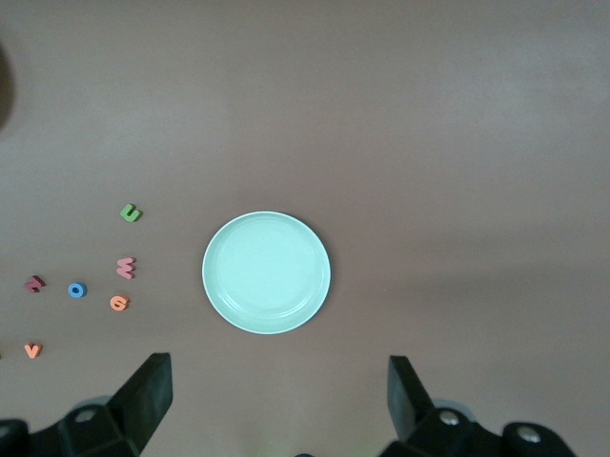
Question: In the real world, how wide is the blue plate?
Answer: About 0.199 meters across.

